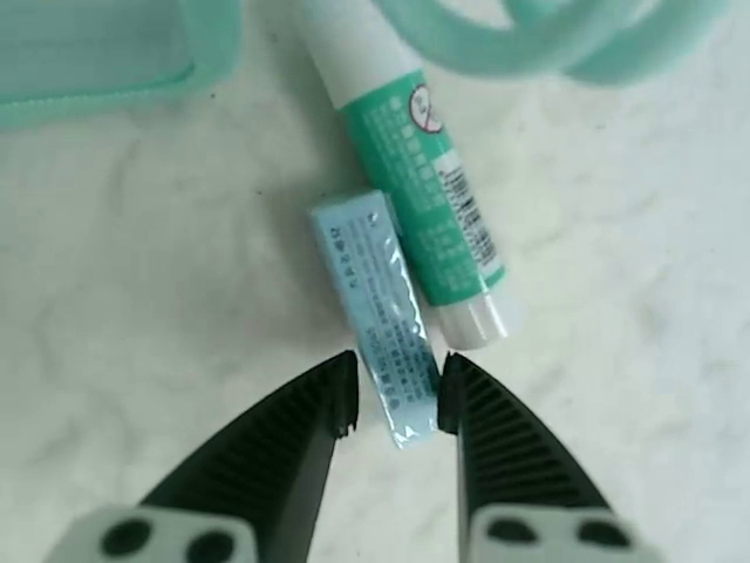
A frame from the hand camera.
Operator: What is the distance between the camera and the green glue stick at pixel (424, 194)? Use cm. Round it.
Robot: 13 cm
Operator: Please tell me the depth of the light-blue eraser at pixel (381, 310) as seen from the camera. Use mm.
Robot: 128 mm
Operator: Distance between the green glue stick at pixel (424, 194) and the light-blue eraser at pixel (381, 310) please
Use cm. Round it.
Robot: 3 cm
